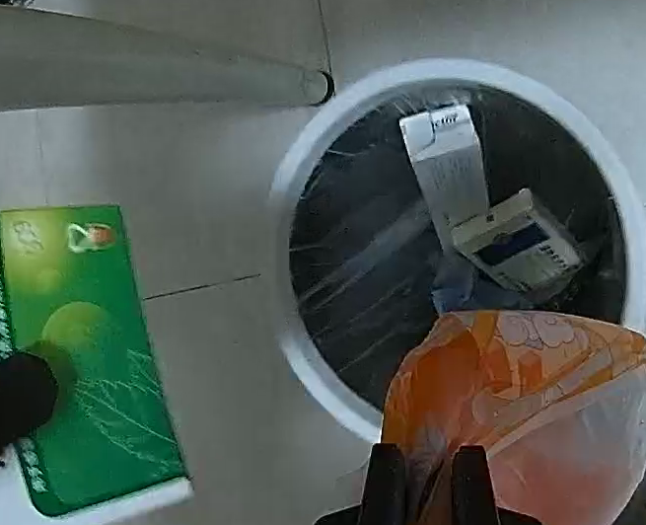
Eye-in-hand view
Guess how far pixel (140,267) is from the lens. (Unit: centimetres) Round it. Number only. 84
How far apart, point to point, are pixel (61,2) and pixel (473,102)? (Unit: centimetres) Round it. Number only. 86
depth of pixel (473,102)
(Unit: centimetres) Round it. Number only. 34
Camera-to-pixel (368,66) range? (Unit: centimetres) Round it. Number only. 62
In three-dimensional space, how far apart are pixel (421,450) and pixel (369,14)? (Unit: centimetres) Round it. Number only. 57
